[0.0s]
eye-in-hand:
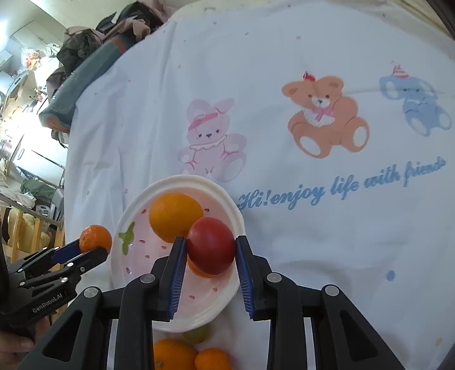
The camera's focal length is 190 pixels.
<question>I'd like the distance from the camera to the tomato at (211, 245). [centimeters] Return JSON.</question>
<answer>{"value_cm": 10.6}</answer>
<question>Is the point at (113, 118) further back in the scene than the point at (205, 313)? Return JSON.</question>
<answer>{"value": true}</answer>
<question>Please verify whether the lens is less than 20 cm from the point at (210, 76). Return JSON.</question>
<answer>{"value": false}</answer>
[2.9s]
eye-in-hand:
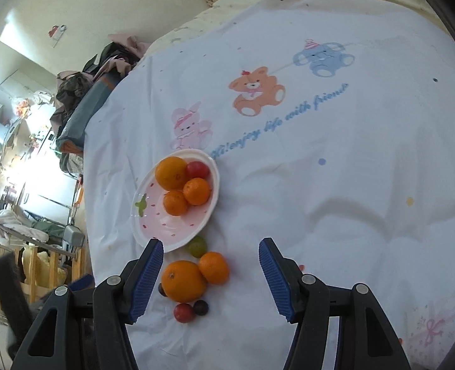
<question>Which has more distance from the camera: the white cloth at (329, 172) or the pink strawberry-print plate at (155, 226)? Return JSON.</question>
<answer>{"value": "pink strawberry-print plate"}</answer>
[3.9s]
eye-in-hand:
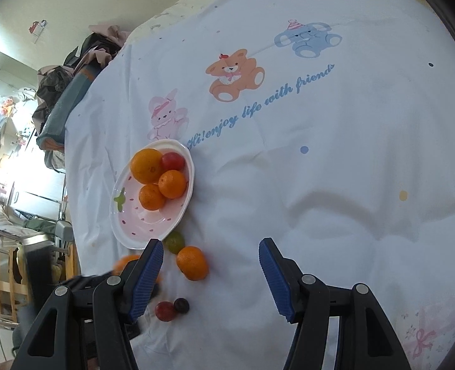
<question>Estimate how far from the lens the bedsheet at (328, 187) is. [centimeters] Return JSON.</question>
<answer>{"value_cm": 18.8}</answer>
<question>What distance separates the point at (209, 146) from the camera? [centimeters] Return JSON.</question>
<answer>{"value_cm": 29.2}</answer>
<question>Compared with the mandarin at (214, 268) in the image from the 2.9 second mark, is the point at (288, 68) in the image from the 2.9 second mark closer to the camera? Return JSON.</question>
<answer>{"value": false}</answer>
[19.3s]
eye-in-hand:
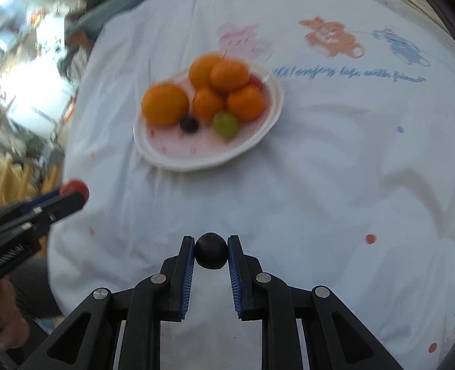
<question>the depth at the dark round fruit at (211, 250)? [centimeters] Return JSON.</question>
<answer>{"value_cm": 11.5}</answer>
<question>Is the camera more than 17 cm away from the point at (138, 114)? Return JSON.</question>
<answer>{"value": true}</answer>
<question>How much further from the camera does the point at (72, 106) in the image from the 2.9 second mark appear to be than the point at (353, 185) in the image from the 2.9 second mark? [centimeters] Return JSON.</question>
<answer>{"value_cm": 44.8}</answer>
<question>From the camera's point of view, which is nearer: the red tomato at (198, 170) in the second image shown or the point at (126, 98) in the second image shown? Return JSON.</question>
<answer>{"value": "red tomato at (198, 170) in the second image shown"}</answer>
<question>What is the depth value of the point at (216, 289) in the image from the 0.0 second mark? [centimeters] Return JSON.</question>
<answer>{"value_cm": 18.6}</answer>
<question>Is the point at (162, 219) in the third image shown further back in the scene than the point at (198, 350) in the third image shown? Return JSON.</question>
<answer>{"value": true}</answer>
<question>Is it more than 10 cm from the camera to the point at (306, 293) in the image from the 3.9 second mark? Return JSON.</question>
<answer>{"value": false}</answer>
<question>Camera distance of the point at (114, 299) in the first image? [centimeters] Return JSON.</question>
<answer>{"value_cm": 6.0}</answer>
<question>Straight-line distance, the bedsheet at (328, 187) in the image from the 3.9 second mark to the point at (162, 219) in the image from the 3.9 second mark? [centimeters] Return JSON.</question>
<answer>{"value_cm": 24.2}</answer>
